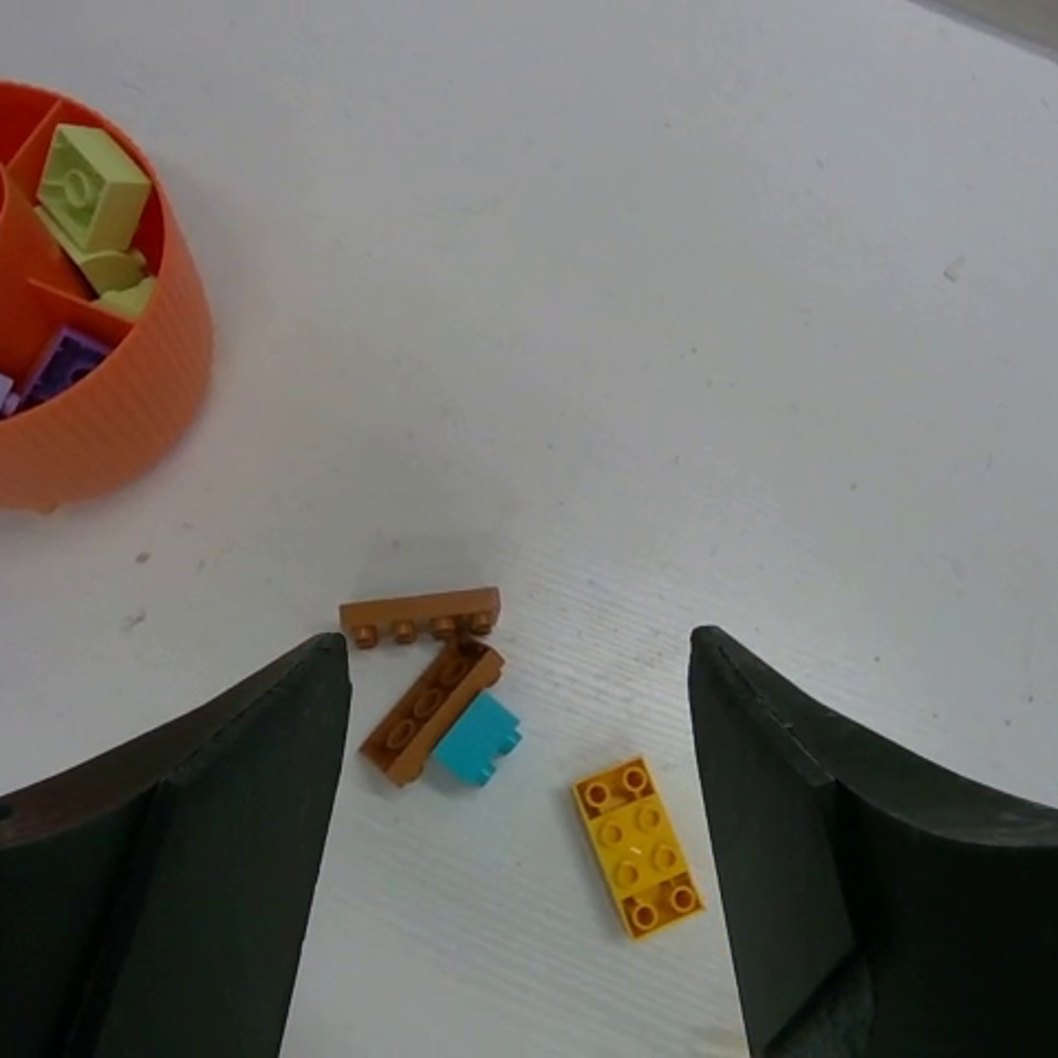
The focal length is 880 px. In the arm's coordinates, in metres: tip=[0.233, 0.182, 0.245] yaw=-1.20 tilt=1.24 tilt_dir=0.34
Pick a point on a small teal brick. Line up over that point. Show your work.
Small teal brick: at (474, 743)
Going straight down, the gripper lands at: (484, 768)
Error right in the picture: about -0.003 m
Error up in the picture: about 0.009 m
Picture right, in the arm's axes = (cos(yaw), sin(yaw)) = (cos(-1.20), sin(-1.20)) = (0.362, -0.932)
Picture up, in the arm's axes = (-sin(yaw), cos(yaw)) = (0.932, 0.362)
Move = error right * picture right + error up * picture up = -0.003 * (0.362, -0.932) + 0.009 * (0.932, 0.362) = (0.007, 0.006) m
Goal = tip + move = (0.233, 0.182) + (0.007, 0.006) = (0.240, 0.188) m
Distance to move = sqrt(0.007^2 + 0.006^2) = 0.009 m
Lined up before the move (within 0.02 m)? 0.009 < 0.02, so yes
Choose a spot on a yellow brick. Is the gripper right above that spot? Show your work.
Yellow brick: at (638, 847)
Going straight down, the gripper lands at: (484, 768)
Error right in the picture: about 0.060 m
Error up in the picture: about -0.029 m
Picture right, in the arm's axes = (cos(yaw), sin(yaw)) = (cos(-1.20), sin(-1.20)) = (0.362, -0.932)
Picture up, in the arm's axes = (-sin(yaw), cos(yaw)) = (0.932, 0.362)
Move = error right * picture right + error up * picture up = 0.060 * (0.362, -0.932) + (-0.029) * (0.932, 0.362) = (-0.005, -0.066) m
Goal = tip + move = (0.233, 0.182) + (-0.005, -0.066) = (0.228, 0.116) m
Distance to move = sqrt((-0.005)^2 + (-0.066)^2) = 0.066 m
Lined up (within 0.02 m)? 0.066 >= 0.02, so no
